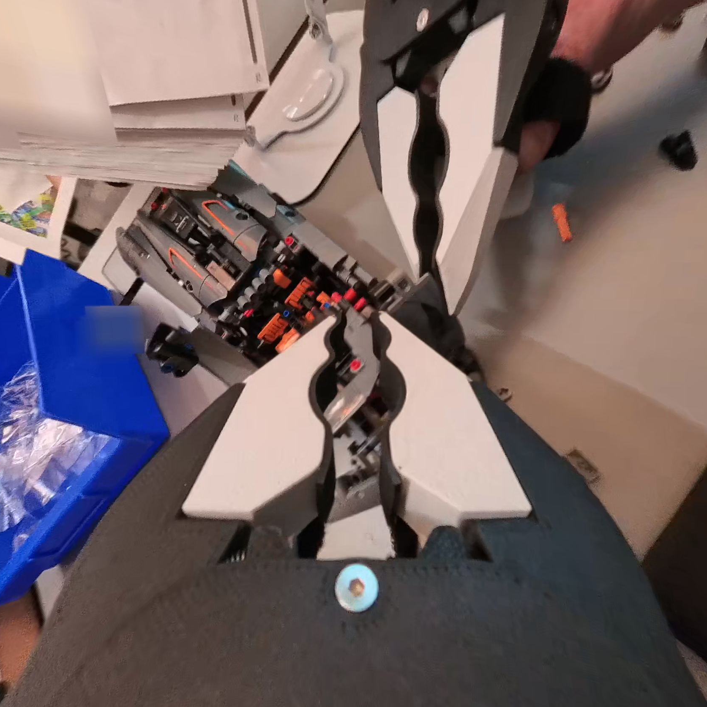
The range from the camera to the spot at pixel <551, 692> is 4.0 centimetres.
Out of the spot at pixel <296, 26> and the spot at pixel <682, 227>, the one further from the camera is the spot at pixel <296, 26>.
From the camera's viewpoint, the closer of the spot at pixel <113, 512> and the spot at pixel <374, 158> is the spot at pixel <113, 512>.
